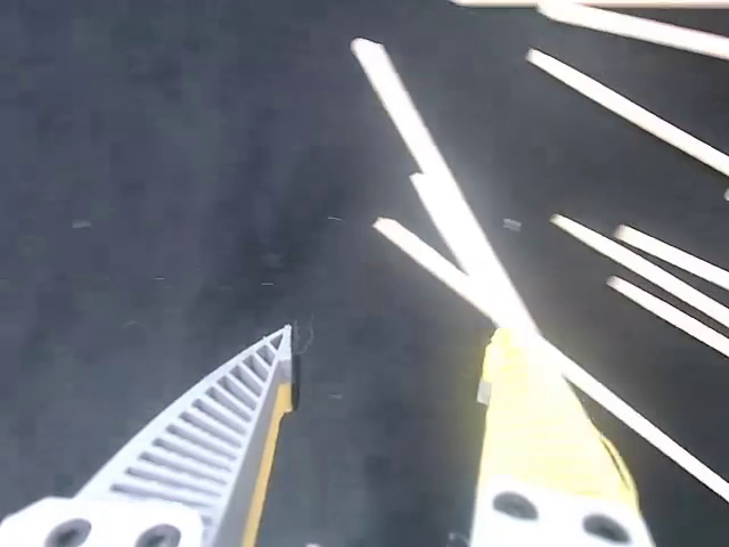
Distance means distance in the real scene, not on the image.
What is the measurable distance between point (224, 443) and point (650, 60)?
223 mm

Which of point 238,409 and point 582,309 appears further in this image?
point 582,309

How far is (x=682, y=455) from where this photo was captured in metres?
0.198

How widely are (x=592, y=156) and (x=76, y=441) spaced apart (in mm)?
246

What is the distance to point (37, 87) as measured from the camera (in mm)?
245

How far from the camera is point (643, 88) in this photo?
215 millimetres

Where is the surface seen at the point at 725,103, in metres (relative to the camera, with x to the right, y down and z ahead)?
(0.148, -0.069, 0.211)

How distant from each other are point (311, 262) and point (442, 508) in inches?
4.39

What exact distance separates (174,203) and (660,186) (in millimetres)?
206

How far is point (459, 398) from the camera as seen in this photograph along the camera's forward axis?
0.208 meters

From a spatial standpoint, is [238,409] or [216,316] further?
[216,316]

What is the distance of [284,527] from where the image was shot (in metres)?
0.209

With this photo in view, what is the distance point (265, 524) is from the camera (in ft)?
0.687

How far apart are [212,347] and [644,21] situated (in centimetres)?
22.5

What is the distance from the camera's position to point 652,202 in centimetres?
21.2

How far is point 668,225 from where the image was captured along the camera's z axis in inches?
8.29

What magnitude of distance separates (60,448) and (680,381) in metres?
0.253

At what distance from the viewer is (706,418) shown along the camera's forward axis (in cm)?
20.1

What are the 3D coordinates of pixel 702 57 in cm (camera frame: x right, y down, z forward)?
(13.9, -8.9, 21.2)

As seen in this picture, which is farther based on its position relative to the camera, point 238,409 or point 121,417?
point 121,417

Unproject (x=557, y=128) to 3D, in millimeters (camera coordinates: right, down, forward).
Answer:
(82, -61, 220)
